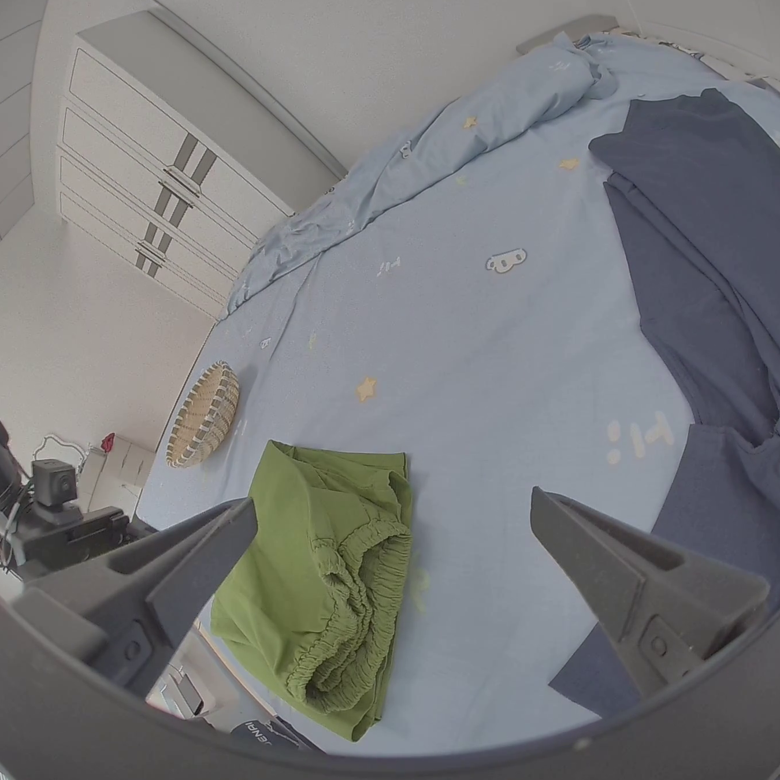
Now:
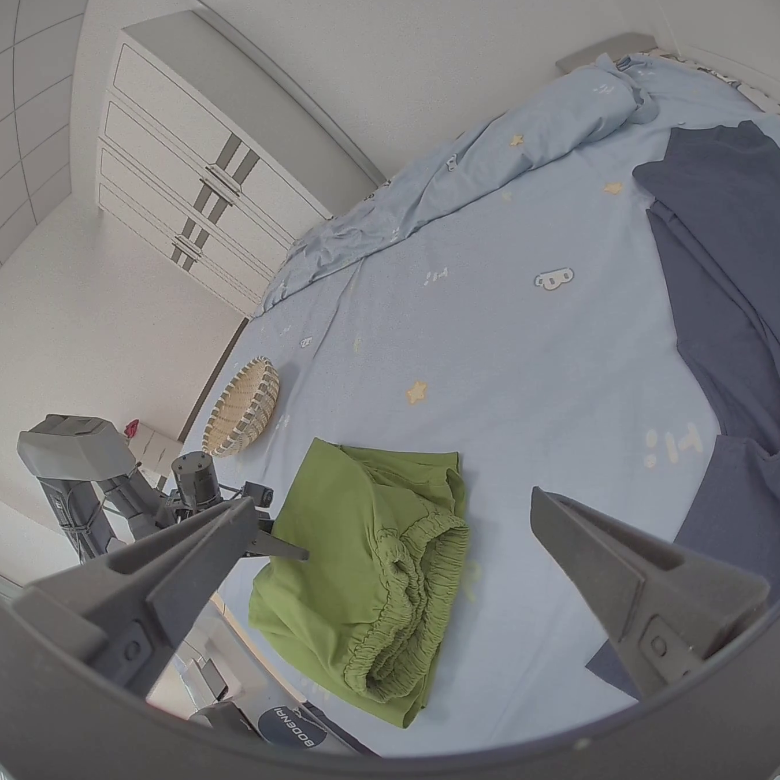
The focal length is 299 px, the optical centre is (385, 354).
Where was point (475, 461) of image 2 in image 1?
[424, 462]
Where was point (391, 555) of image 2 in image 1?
[323, 567]
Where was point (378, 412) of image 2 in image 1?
[330, 413]
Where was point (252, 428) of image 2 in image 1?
[212, 436]
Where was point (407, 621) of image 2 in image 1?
[353, 633]
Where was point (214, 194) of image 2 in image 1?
[173, 196]
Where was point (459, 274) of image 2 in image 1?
[410, 263]
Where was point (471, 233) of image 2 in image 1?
[424, 220]
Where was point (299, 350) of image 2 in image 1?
[258, 352]
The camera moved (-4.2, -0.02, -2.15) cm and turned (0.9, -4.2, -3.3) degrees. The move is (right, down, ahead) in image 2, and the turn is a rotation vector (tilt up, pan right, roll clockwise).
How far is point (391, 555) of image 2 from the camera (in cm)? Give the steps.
In image 1: (323, 567)
Lens distortion: too large to triangulate
Estimated depth: about 22.1 cm
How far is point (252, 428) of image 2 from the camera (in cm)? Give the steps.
In image 1: (212, 436)
Lens distortion: too large to triangulate
Estimated depth: about 60.1 cm
